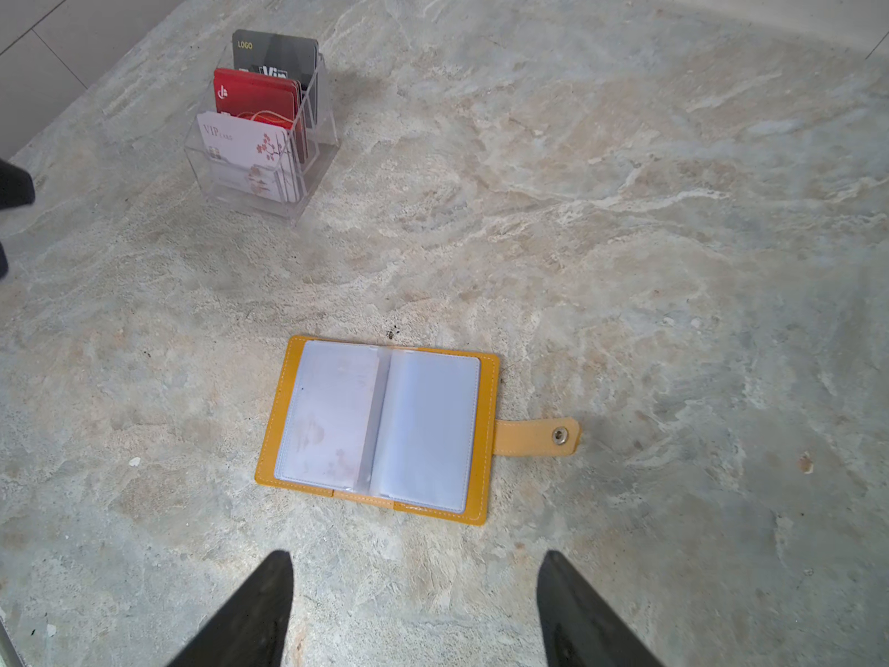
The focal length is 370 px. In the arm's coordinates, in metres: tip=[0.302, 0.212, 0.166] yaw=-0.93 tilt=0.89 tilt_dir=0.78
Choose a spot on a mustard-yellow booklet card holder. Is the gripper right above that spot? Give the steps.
Mustard-yellow booklet card holder: at (387, 432)
Spot straight below the gripper: (444, 549)
Gap right in the picture ≈ -0.036 m
Gap up in the picture ≈ 0.067 m
Picture right, in the arm's axes = (cos(yaw), sin(yaw)) = (cos(-0.93), sin(-0.93)) = (0.598, -0.802)
Picture up, in the arm's axes = (-sin(yaw), cos(yaw)) = (0.802, 0.598)
Move = gap right × picture right + gap up × picture up = -0.036 × (0.598, -0.802) + 0.067 × (0.802, 0.598) = (0.032, 0.069) m
Goal = tip + move = (0.302, 0.212) + (0.032, 0.069) = (0.334, 0.281) m
Length of the move = √(0.032² + 0.069²) = 0.076 m
Lined up (within 0.02 m)? 0.076 ≥ 0.02, so no
